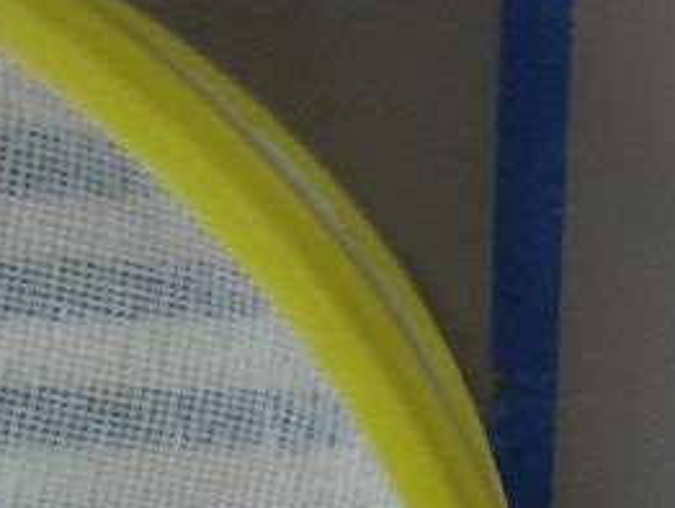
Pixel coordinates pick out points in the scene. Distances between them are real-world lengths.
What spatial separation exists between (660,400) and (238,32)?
0.258 ft

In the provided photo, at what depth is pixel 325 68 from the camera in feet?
0.56

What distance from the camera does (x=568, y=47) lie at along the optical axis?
6.55 inches

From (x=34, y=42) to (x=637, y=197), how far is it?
9.1 cm

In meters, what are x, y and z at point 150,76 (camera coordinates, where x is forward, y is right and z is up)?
(0.109, -0.016, 0.015)

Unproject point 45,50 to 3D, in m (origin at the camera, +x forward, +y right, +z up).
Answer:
(0.107, -0.025, 0.017)

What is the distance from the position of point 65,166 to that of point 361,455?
0.150ft

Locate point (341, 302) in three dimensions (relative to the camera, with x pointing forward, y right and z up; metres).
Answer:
(0.110, 0.000, -0.004)

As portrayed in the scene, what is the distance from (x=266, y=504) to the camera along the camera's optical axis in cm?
13.9

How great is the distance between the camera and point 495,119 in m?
0.17

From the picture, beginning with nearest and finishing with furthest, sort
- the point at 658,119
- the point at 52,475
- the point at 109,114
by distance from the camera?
the point at 109,114
the point at 52,475
the point at 658,119

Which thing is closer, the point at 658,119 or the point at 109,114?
the point at 109,114

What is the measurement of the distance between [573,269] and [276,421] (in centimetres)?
5.4

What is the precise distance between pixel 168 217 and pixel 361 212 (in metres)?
0.04

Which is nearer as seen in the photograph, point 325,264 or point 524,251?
point 325,264

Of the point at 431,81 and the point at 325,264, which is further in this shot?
the point at 431,81

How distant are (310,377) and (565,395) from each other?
1.96 inches

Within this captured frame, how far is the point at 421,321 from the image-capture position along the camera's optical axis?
156 millimetres

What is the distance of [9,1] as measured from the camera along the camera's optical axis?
4.21 inches

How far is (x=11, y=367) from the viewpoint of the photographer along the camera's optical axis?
0.14m

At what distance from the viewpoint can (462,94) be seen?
0.17m

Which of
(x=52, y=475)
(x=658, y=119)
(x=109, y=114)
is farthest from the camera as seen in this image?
(x=658, y=119)

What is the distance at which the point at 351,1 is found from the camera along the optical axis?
0.17 m
